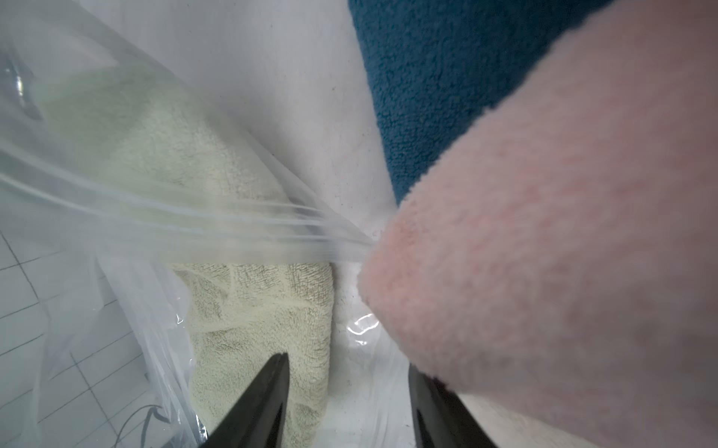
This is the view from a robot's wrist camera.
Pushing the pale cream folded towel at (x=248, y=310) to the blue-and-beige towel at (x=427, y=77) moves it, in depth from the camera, closer
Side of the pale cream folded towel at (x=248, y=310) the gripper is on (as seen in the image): right
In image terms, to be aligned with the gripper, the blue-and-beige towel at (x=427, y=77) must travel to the left.
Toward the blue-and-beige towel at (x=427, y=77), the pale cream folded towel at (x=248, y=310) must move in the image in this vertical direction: up.
